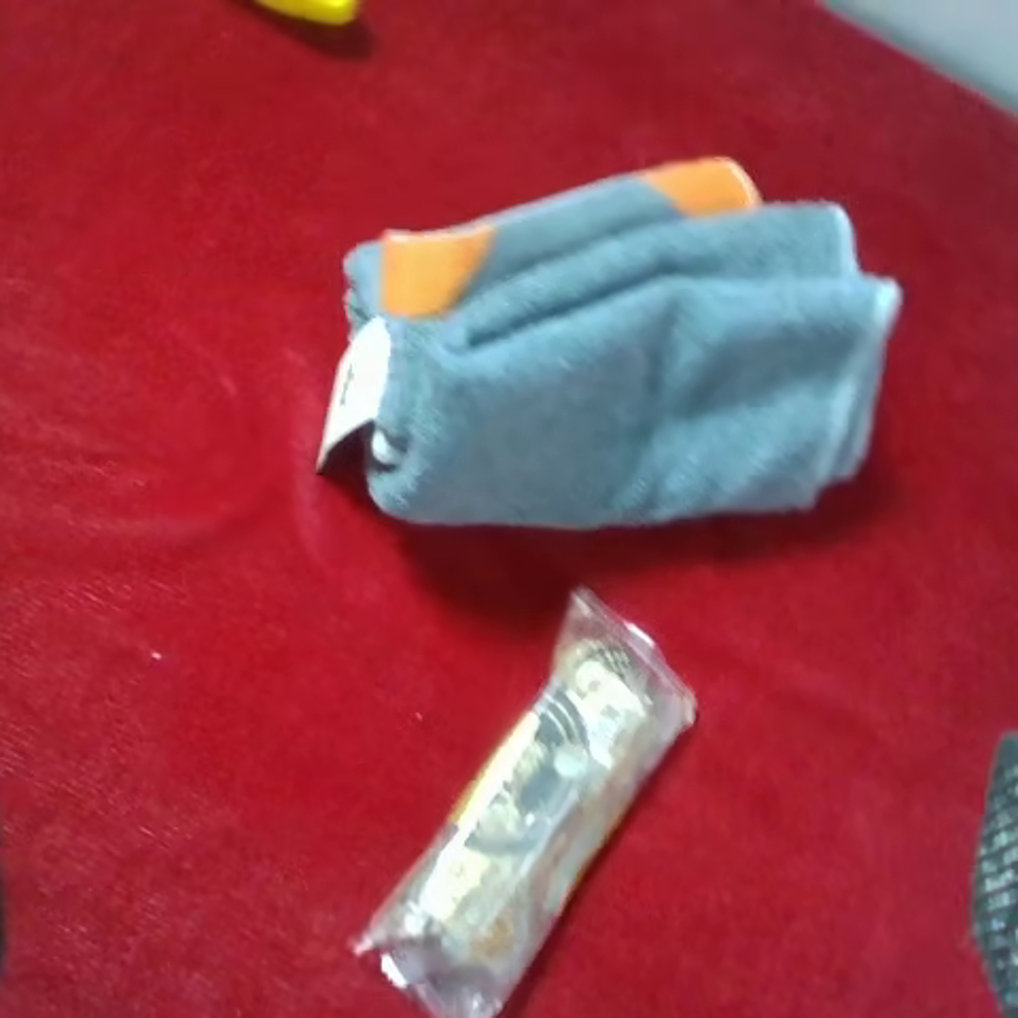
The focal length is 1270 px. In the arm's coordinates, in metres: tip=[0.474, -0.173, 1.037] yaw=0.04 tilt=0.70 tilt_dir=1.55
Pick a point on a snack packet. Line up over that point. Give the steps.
Snack packet: at (457, 934)
Going straight down, the gripper lands at: (407, 896)
Error right in the image ≈ 0.016 m
Error up in the image ≈ -0.012 m
Image right, in the arm's axes = (cos(yaw), sin(yaw)) = (cos(0.04), sin(0.04)) = (0.999, 0.040)
Image up, in the arm's axes = (-sin(yaw), cos(yaw)) = (-0.040, 0.999)
Move = error right · image right + error up · image up = 0.016 · (0.999, 0.040) + (-0.012) · (-0.040, 0.999) = (0.016, -0.011) m
Goal = tip + move = (0.474, -0.173) + (0.016, -0.011) = (0.490, -0.184) m
Length of the move = √(0.016² + (-0.011)²) = 0.019 m
Lined up already (within 0.02 m)? 0.019 < 0.02, so yes
